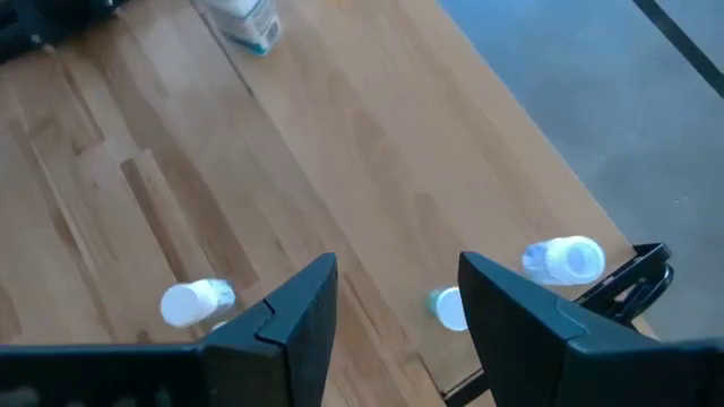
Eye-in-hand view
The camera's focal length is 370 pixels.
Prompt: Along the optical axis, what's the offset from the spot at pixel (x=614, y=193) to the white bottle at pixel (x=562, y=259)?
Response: -103.8 cm

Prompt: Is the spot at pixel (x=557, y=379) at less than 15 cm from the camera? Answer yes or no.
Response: yes

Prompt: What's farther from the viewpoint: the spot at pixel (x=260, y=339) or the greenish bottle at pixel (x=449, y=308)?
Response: the greenish bottle at pixel (x=449, y=308)

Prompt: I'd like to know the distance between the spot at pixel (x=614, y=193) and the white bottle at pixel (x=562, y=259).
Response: 127.6 cm

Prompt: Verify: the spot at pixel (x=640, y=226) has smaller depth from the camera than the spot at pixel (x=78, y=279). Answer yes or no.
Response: no

